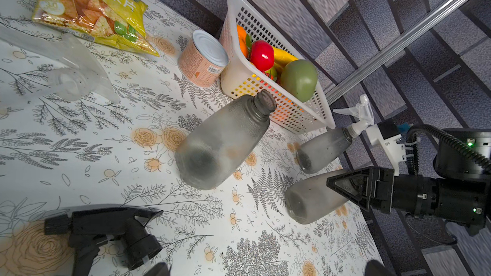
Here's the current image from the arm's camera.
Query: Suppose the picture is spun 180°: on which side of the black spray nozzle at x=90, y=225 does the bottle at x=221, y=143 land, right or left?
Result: Left.
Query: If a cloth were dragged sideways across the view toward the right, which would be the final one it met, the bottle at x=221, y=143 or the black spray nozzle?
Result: The bottle.
